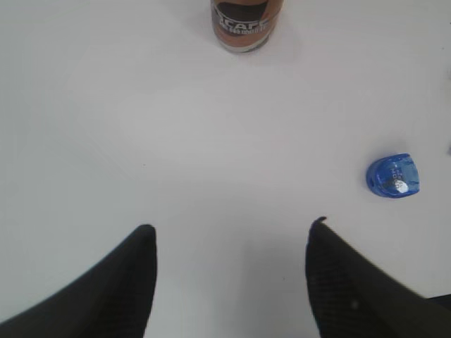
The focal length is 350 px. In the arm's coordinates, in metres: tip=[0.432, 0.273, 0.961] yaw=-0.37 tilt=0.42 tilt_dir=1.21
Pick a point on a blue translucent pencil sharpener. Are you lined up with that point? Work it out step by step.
Blue translucent pencil sharpener: at (392, 176)
Spot straight below the gripper: (230, 203)
Gap right in the picture: about 0.139 m
Gap up in the picture: about 0.027 m
Picture right, in the arm's axes = (cos(yaw), sin(yaw)) = (cos(-0.37), sin(-0.37)) = (0.932, -0.362)
Picture up, in the arm's axes = (-sin(yaw), cos(yaw)) = (0.362, 0.932)
Move = gap right * picture right + gap up * picture up = 0.139 * (0.932, -0.362) + 0.027 * (0.362, 0.932) = (0.139, -0.025) m
New position = tip + move = (0.432, 0.273) + (0.139, -0.025) = (0.571, 0.248) m
Length of the move = sqrt(0.139^2 + (-0.025)^2) = 0.141 m
Lined up (within 0.02 m)? 0.141 >= 0.02, so no
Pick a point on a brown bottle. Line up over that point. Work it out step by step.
Brown bottle: at (243, 22)
Spot straight below the gripper: (230, 203)
Gap right in the picture: about 0.008 m
Gap up in the picture: about 0.139 m
Picture right, in the arm's axes = (cos(yaw), sin(yaw)) = (cos(-0.37), sin(-0.37)) = (0.932, -0.362)
Picture up, in the arm's axes = (-sin(yaw), cos(yaw)) = (0.362, 0.932)
Move = gap right * picture right + gap up * picture up = 0.008 * (0.932, -0.362) + 0.139 * (0.362, 0.932) = (0.058, 0.127) m
New position = tip + move = (0.432, 0.273) + (0.058, 0.127) = (0.490, 0.400) m
Length of the move = sqrt(0.058^2 + 0.127^2) = 0.140 m
Lined up to begin with (within 0.02 m)? 0.140 >= 0.02, so no
